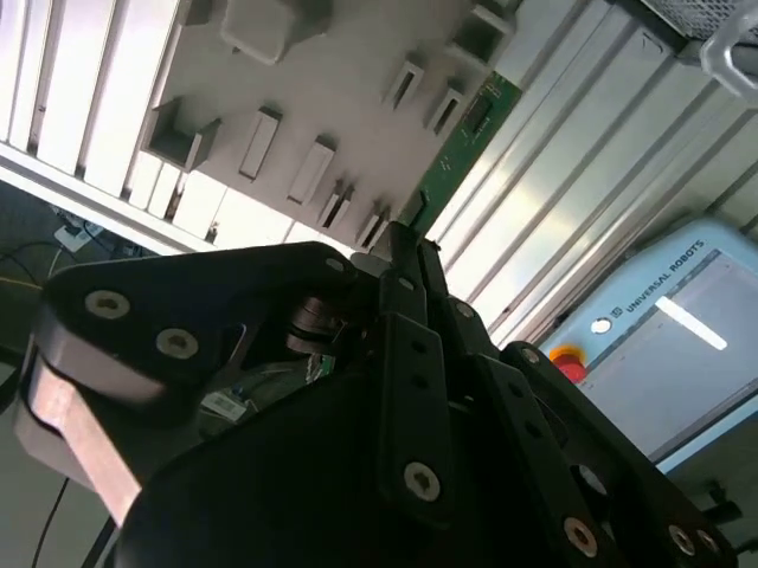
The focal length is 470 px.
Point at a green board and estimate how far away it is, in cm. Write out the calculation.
Location: (495, 99)
Opposite edges: (412, 226), (508, 81)
Size in the image = sqrt((508 - 412)^2 + (226 - 81)^2) = 174 px
Actual size ≈ 5.8 cm
Distance from the camera = focal length * actual size / size in the image = 470 * 5.8 / 174 = 15.7 cm
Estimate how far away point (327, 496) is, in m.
0.065
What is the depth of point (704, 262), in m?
0.382
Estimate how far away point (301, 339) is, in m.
0.113
